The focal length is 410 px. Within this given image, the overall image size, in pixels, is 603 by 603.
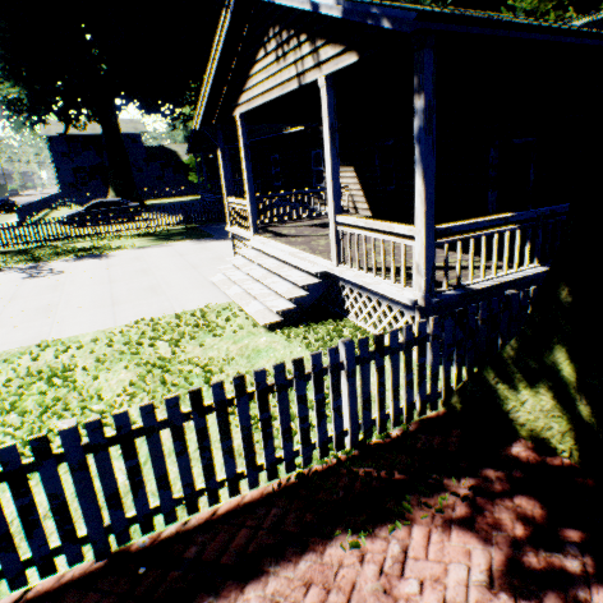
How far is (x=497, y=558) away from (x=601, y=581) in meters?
0.70

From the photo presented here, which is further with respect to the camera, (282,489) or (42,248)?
(42,248)

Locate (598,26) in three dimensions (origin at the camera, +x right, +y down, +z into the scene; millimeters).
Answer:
(6574, -6098, 8451)

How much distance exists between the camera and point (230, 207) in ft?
46.4

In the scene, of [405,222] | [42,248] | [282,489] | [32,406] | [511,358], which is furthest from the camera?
[42,248]

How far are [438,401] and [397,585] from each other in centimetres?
243

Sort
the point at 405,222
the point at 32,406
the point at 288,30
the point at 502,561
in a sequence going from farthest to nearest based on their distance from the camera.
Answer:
1. the point at 405,222
2. the point at 288,30
3. the point at 32,406
4. the point at 502,561

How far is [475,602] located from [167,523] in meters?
2.57

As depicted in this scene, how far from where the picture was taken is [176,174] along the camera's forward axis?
54.5 metres

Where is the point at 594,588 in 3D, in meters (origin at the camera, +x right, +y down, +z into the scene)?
(2.12, 2.06, 2.97)

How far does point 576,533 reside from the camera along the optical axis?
338cm

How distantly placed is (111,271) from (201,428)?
11.9 m

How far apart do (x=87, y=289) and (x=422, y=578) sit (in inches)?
459

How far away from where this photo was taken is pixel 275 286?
8.77 metres

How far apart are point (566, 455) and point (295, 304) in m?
5.17

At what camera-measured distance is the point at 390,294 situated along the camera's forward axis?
20.8 feet

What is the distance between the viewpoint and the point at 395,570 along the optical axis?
10.7ft

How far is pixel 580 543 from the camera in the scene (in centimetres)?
329

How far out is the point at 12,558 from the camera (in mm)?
3310

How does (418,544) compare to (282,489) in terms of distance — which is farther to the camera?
(282,489)

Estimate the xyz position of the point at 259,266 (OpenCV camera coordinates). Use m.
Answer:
(-1.06, -0.94, 10.63)

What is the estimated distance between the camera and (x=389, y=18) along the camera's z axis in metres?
4.46

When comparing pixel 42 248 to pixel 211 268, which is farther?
pixel 42 248
